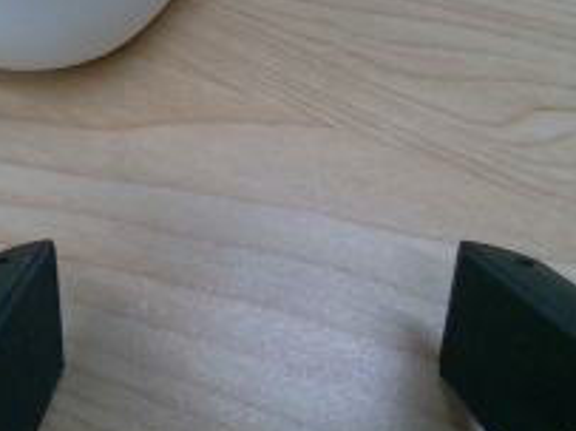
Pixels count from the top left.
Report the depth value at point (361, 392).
Close to 10.4 cm.

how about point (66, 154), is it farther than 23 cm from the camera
No.

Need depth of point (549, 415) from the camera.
7.4 cm or so.

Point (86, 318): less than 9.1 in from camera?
Yes.

